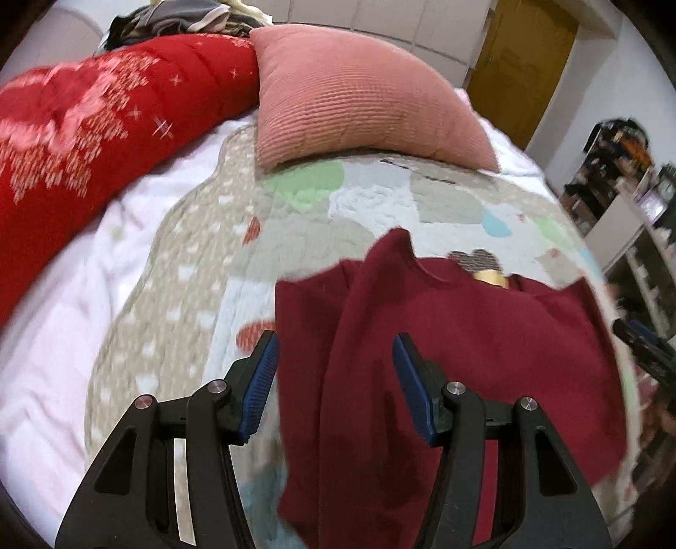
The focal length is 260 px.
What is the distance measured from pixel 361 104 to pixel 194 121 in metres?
0.231

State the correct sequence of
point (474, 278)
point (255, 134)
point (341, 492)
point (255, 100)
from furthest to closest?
point (255, 100)
point (255, 134)
point (474, 278)
point (341, 492)

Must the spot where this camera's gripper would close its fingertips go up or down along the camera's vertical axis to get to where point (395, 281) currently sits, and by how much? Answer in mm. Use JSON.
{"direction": "up", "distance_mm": 32}

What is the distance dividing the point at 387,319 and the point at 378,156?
25.3 cm

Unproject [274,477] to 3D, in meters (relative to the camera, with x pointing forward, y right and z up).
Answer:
(0.119, -0.036, -0.121)

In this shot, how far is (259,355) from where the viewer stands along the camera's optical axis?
0.098 meters

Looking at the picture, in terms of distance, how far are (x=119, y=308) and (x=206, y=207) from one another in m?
0.131

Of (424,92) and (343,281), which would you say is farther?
(424,92)

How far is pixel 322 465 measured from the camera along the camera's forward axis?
10.6 centimetres

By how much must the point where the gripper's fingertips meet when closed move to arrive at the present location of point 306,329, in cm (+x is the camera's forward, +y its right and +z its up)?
(1.8, -1.6, 0.4)

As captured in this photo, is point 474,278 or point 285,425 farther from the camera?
point 474,278

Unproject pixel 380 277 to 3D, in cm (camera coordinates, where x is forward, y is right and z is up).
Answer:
(16.0, 2.8, 0.0)

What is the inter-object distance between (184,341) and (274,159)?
0.202 m

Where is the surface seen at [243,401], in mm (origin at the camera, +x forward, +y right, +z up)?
(73, -29, -40)

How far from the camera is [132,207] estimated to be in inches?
8.70

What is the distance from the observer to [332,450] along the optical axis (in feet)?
0.363

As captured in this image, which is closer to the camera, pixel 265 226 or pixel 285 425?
pixel 285 425

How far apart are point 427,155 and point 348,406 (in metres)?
0.367

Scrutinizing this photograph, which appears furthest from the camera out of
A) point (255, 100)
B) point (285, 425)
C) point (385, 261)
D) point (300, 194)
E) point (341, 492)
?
point (255, 100)

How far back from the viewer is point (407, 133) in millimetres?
302

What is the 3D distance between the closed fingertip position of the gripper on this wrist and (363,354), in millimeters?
21

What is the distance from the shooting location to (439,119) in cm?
29.8

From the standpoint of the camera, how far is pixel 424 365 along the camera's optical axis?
0.297ft

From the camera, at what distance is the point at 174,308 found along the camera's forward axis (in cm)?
16.8

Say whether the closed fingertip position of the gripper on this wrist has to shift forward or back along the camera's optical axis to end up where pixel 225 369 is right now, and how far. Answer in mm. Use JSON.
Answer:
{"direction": "forward", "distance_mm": 24}

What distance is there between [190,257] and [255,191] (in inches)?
3.97

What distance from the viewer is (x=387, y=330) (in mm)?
155
